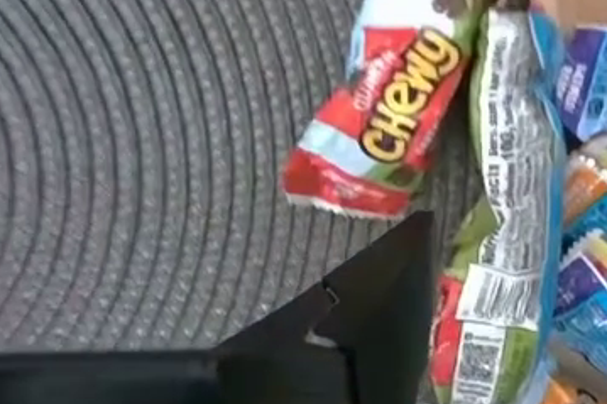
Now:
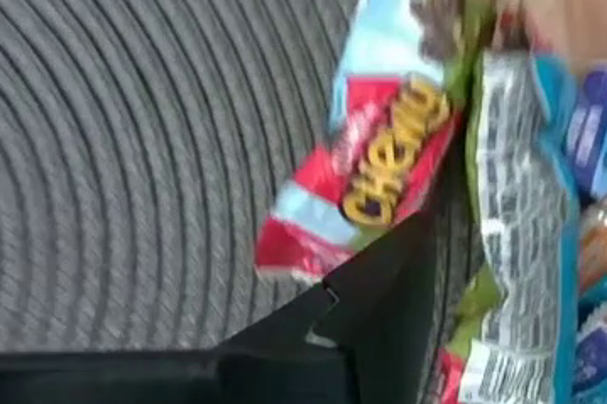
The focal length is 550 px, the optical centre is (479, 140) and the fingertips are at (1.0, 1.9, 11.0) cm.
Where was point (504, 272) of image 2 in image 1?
[500, 201]
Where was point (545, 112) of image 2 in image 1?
[540, 64]
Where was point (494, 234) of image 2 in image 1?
[494, 167]
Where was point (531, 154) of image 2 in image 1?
[527, 100]
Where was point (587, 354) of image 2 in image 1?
[567, 282]
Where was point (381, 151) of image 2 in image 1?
[396, 93]
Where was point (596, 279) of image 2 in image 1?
[576, 217]
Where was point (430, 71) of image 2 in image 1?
[441, 25]
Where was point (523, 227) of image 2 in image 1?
[518, 163]
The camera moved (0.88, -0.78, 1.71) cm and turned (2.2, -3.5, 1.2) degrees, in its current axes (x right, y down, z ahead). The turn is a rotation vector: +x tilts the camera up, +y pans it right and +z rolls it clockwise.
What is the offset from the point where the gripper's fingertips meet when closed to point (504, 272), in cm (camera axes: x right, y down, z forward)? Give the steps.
Match in image 1: (500, 201)
Lens distortion: small
Without the rotation = (500, 201) rotated by (-2.2, 3.5, -1.2) degrees = (535, 222)
Shift in y = 222 - 272 = -50 px
Pixels from centre = 222 - 140 = 82 px
Depth = (focal length * move down - pixels from centre * move ahead) / shift = (550 * (-0.78) - 82 * 1.71) / (-50) = (-429 - 140.22) / (-50) = -569.22 / (-50) = 11.4 cm
Right of the camera = (x - centre x) * depth / focal length = (504 - 479) * 11.4 / 550 = 0.5 cm
Down from the camera = (y - centre y) * depth / focal length = (272 - 140) * 11.4 / 550 = 2.7 cm
From the fingertips = (right, down, depth) - fingertips = (0.5, 2.7, 11.4) - (1.0, 1.9, 11.0) = (-0.5, 0.8, 0.4) cm
Is that point where the fingertips would close? yes
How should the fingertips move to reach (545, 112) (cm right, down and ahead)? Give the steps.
Match in image 1: (540, 64)
Lens distortion: small
Without the rotation = (540, 64) rotated by (-2.2, 3.5, -1.2) degrees = (573, 83)
Shift in y = 83 - 112 = -29 px
Pixels from centre = 83 - 140 = -57 px
Depth = (focal length * move down - pixels from centre * move ahead) / shift = (550 * (-0.78) - (-57) * 1.71) / (-29) = (-429 - (-97.47)) / (-29) = -331.53 / (-29) = 11.4 cm
Right of the camera = (x - centre x) * depth / focal length = (545 - 479) * 11.4 / 550 = 1.4 cm
Down from the camera = (y - centre y) * depth / focal length = (112 - 140) * 11.4 / 550 = -0.6 cm
From the fingertips = (right, down, depth) - fingertips = (1.4, -0.6, 11.4) - (1.0, 1.9, 11.0) = (0.4, -2.5, 0.4) cm
Is that point where the fingertips would close? no
